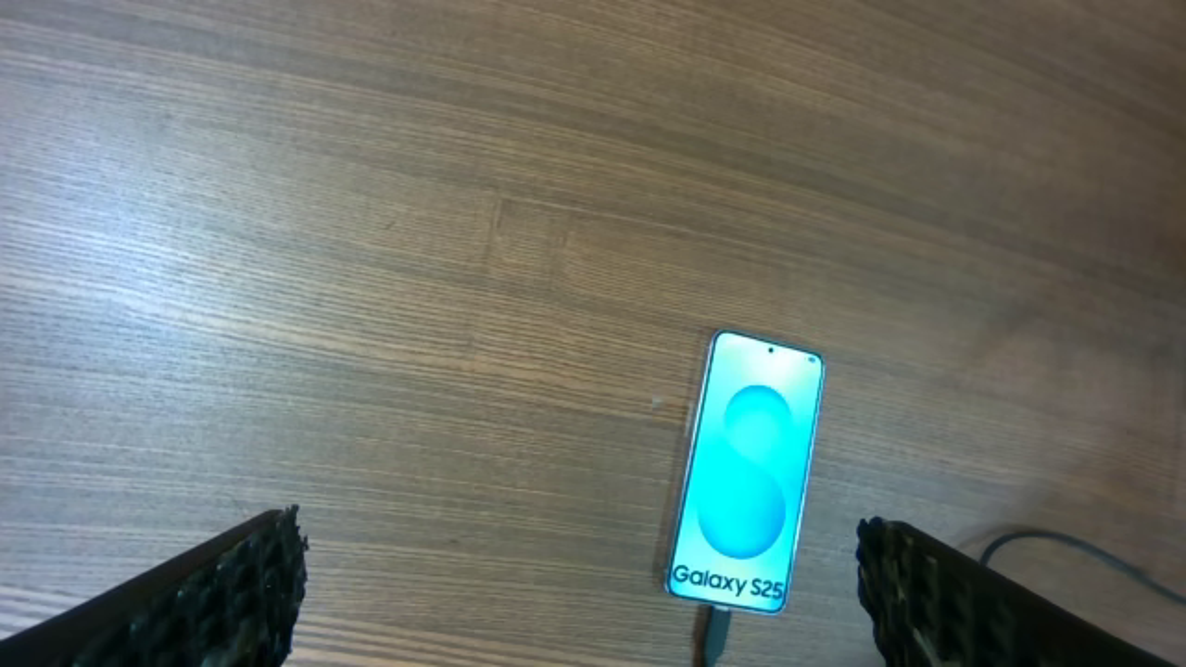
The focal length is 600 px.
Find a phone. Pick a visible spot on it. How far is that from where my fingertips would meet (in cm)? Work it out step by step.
Where the fingertips would meet: pixel (588, 547), depth ≈ 9.5 cm
Phone: pixel (734, 545), depth ≈ 32.4 cm
Ahead = object depth − fingertip depth = 32.4 − 9.5 = 22.9 cm
Right of the fingertips ≈ 7.7 cm
Down from the fingertips ≈ 8.0 cm
Distance = √(ahead² + right² + down²) = √(22.9² + 7.7² + 8.0²) = 25.4 cm
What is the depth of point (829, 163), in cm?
37.2
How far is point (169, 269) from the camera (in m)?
0.28
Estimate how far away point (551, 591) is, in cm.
30.7
